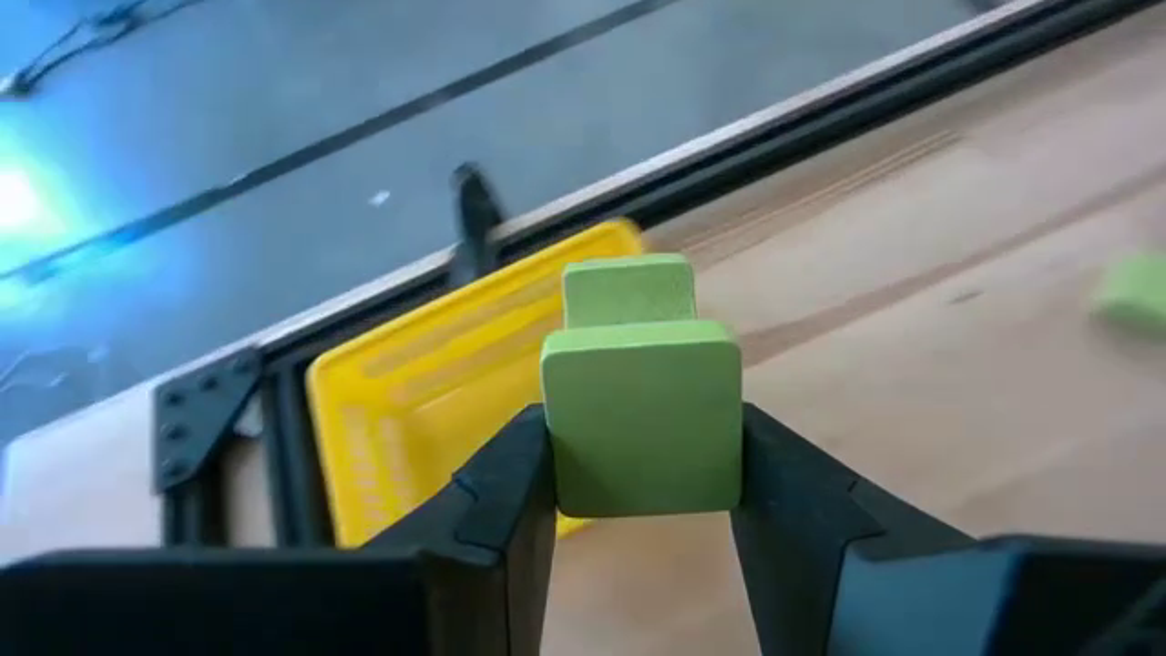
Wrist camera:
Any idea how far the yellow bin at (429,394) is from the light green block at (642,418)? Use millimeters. About 220 mm, straight-line.
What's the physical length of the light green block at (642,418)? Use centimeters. Roughly 4.5 cm at its longest.
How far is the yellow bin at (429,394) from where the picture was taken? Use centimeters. 29.2 cm from the camera.
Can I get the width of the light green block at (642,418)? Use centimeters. It's about 3.0 cm across.
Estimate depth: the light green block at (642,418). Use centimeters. Roughly 9.1 cm from the viewpoint.
